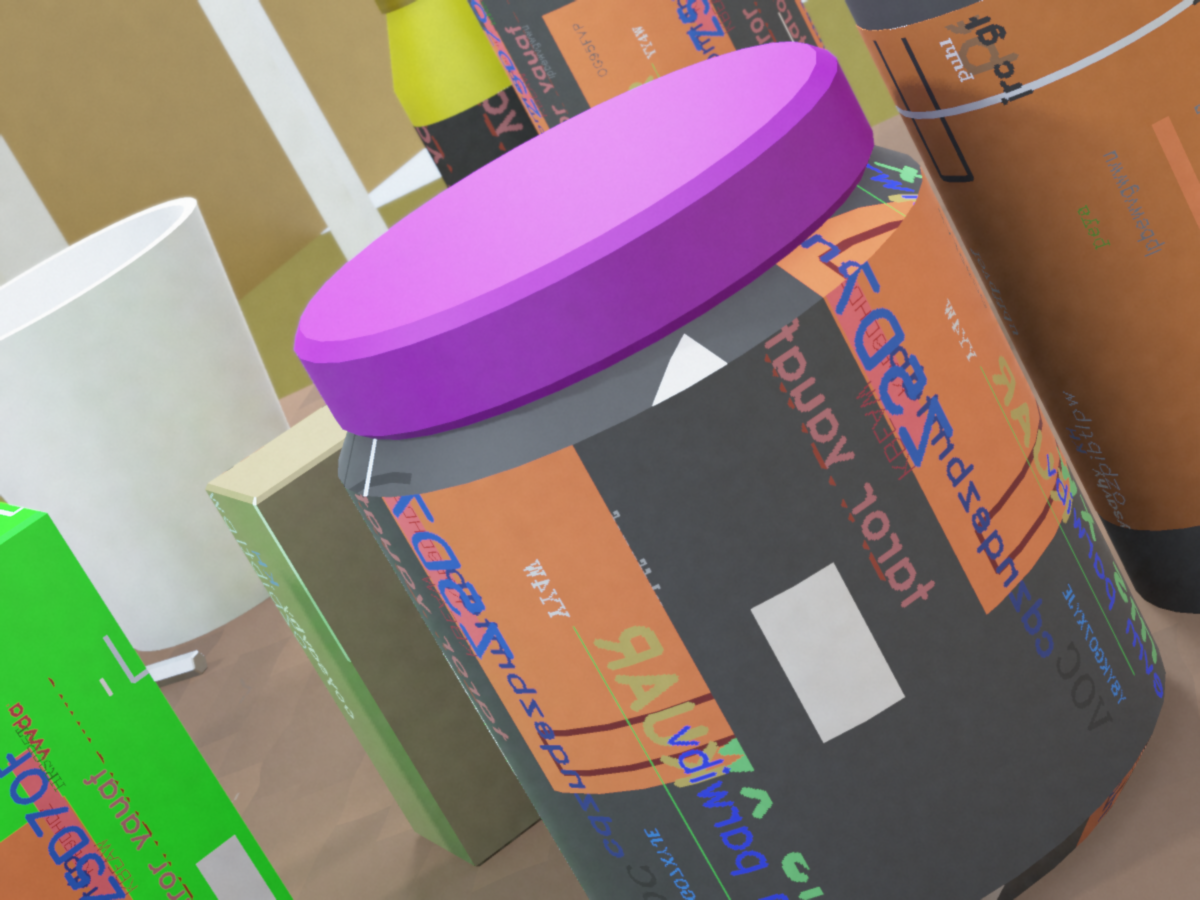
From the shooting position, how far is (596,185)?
0.331m

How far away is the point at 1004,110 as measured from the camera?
0.352 metres

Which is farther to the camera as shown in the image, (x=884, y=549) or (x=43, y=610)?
(x=43, y=610)

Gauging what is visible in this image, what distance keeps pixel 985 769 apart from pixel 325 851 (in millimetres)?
172

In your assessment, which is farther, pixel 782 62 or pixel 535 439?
pixel 782 62

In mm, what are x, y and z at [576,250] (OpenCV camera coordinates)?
(-3, -24, 306)

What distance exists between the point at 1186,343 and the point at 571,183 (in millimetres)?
90

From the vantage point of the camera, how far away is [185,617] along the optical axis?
61.4 cm

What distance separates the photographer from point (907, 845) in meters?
0.327

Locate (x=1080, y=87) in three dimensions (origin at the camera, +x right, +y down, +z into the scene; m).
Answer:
(0.064, -0.049, 0.347)

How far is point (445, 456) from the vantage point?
1.050ft

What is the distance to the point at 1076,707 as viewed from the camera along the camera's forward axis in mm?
334

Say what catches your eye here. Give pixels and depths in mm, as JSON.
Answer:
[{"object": "cup", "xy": [137, 418], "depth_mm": 592}]

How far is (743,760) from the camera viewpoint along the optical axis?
1.060 ft

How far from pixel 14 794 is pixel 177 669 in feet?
0.712

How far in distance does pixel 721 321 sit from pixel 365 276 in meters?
0.063

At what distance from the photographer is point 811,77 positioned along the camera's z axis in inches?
12.85

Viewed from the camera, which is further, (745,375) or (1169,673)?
(1169,673)
